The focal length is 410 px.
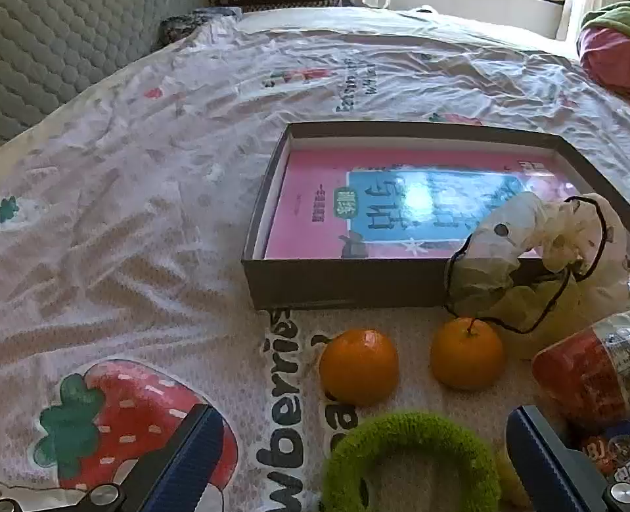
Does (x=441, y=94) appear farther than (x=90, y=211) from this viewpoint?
Yes

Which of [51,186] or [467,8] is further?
[467,8]

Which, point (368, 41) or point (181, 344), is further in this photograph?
point (368, 41)

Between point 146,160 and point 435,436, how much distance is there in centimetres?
39.0

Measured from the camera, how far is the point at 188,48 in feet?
2.576

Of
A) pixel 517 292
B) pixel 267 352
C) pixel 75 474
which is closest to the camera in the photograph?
pixel 75 474

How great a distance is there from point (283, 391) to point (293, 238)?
12.8cm

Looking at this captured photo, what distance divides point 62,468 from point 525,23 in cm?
330.7

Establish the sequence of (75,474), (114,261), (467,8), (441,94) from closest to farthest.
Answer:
(75,474)
(114,261)
(441,94)
(467,8)

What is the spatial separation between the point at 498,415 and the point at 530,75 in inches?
30.12

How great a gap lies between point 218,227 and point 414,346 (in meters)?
0.180

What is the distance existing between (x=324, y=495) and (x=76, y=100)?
0.836 meters

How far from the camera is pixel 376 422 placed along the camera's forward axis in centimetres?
16.4

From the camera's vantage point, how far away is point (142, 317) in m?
0.249

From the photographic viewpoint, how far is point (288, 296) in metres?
0.248

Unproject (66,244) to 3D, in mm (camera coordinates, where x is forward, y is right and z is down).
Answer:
(306, -217, -15)

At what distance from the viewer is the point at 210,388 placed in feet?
0.649

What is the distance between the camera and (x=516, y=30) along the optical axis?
4.378 ft

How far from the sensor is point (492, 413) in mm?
178

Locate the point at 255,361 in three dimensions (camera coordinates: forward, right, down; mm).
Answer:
(217, -33, 57)

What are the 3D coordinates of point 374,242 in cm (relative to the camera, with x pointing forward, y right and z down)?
(29.0, 4.2, -1.0)

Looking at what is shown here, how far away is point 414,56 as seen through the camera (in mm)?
708

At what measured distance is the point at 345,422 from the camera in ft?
0.609
